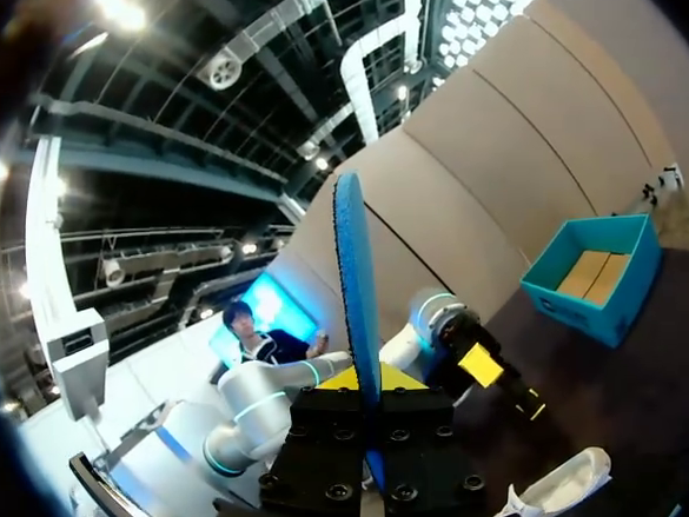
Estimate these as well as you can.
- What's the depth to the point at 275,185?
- 6.15 m
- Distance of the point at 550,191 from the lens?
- 1.38 m
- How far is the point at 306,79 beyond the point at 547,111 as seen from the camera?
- 2.82 m
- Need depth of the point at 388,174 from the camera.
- 1.68 m
